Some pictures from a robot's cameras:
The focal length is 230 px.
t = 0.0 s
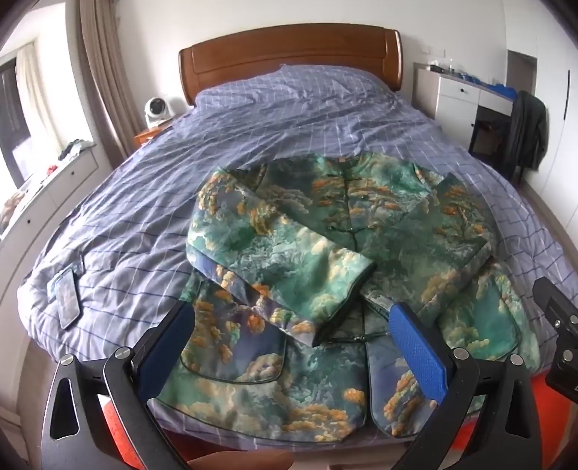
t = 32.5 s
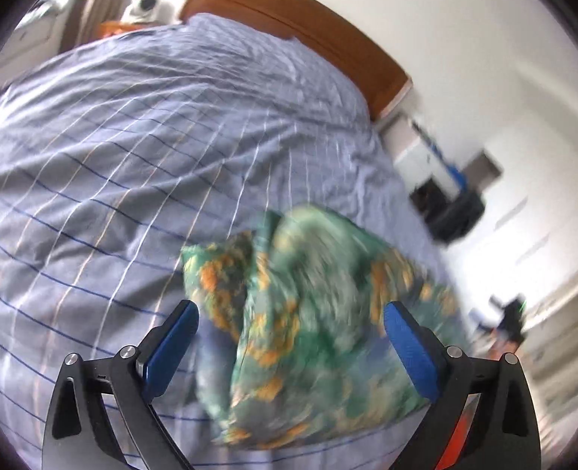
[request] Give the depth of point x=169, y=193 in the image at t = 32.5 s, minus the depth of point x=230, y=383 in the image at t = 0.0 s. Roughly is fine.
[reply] 0.04 m.
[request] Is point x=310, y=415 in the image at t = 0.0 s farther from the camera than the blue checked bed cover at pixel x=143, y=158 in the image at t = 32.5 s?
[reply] No.
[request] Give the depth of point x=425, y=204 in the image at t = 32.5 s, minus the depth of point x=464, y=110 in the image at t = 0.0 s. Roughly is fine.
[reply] 0.83 m.
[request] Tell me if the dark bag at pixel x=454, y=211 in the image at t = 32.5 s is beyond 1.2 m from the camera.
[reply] Yes.
